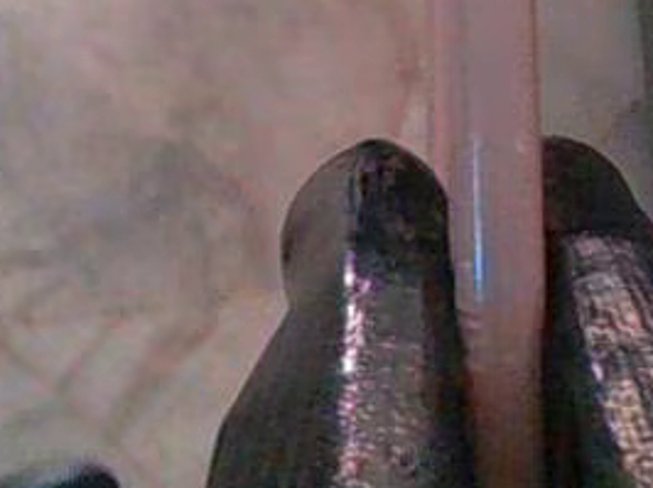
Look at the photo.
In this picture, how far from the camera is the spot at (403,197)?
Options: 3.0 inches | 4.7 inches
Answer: 3.0 inches
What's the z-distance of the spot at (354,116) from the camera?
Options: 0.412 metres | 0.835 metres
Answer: 0.835 metres
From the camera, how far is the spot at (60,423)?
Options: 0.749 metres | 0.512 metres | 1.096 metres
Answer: 0.749 metres
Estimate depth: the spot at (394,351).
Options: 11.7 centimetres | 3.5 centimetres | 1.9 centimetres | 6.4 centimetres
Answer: 6.4 centimetres
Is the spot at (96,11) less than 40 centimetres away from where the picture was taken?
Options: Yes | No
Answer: No
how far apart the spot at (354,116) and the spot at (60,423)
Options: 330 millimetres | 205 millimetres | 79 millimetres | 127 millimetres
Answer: 330 millimetres
